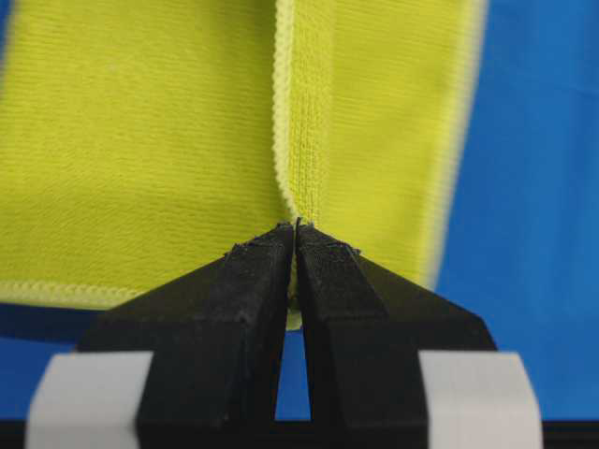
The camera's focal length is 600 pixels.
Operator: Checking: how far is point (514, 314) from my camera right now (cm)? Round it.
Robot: approximately 19 cm
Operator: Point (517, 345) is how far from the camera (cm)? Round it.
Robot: approximately 19 cm
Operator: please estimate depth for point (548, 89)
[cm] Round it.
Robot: approximately 20 cm
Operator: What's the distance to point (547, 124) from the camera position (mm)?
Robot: approximately 198 mm
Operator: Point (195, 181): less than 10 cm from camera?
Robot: no
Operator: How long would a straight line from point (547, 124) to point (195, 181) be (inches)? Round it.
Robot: approximately 5 in
